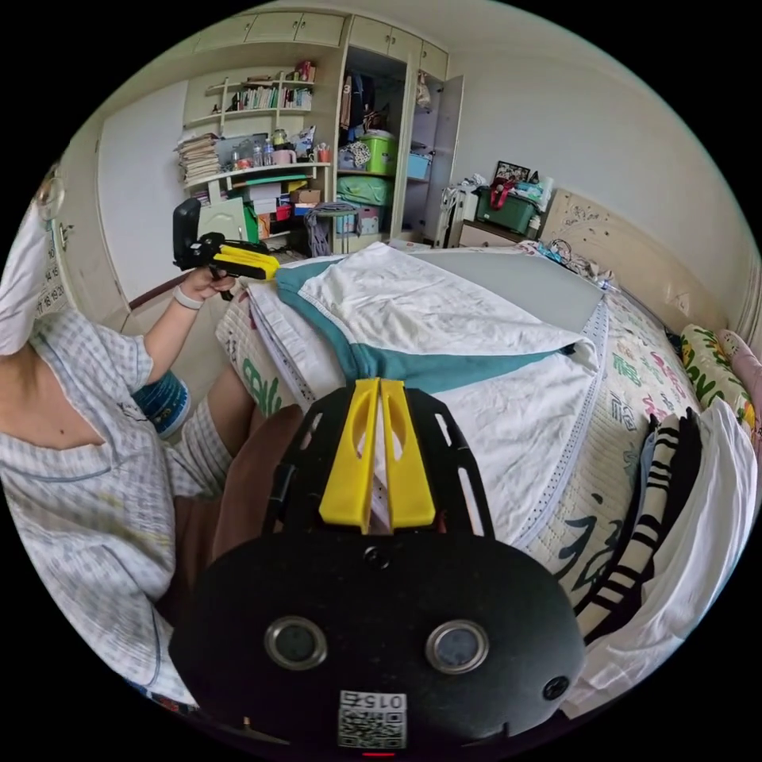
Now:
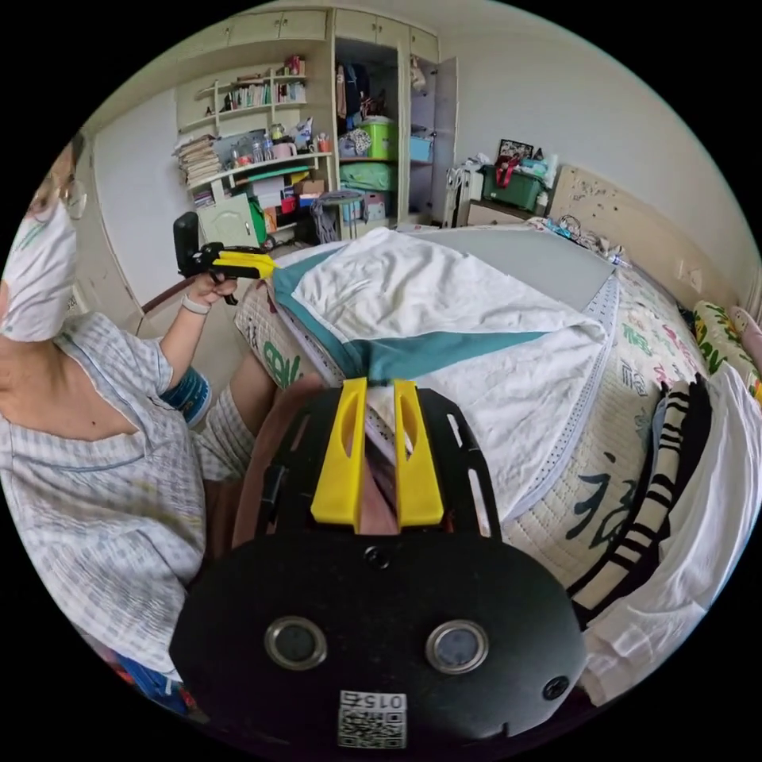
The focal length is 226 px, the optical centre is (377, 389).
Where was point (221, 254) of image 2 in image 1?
moved
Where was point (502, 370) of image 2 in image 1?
[492, 409]
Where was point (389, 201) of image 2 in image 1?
[383, 216]
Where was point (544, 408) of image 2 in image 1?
[534, 451]
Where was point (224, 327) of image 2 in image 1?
[209, 332]
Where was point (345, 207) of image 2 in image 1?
[339, 219]
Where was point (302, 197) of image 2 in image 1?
[297, 206]
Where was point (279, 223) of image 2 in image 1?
[272, 230]
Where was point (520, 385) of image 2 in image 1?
[511, 425]
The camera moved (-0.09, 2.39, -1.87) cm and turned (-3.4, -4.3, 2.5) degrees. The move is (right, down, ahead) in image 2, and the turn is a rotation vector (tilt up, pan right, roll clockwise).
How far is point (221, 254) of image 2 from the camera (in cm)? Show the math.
Same point in image 1: it moved, so can't triangulate
Depth by eye ≈ 27.6 cm
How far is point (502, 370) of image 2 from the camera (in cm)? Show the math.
Same point in image 1: (492, 409)
Lens distortion: too large to triangulate
Depth by eye ≈ 22.9 cm
